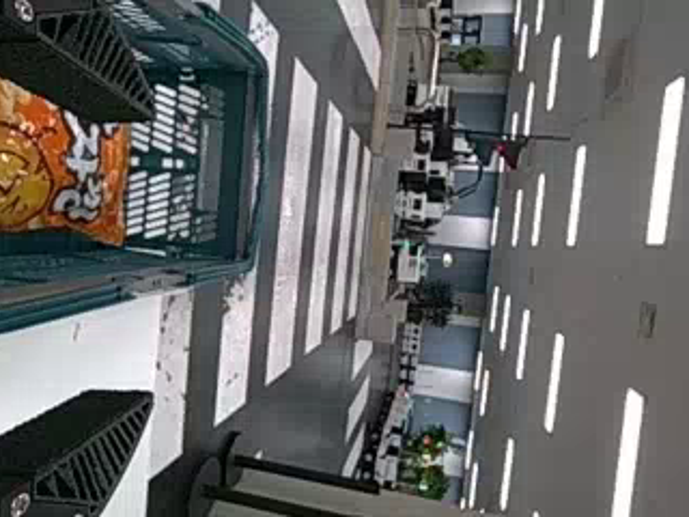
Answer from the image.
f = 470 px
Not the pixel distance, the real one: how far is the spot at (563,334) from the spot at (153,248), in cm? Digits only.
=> 635.3
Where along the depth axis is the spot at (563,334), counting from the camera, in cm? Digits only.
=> 599.5
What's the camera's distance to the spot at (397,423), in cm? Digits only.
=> 1058.6
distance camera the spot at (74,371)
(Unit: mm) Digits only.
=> 445
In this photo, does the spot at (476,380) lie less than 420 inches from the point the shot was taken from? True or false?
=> False.
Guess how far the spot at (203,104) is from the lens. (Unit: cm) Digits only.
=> 44.9
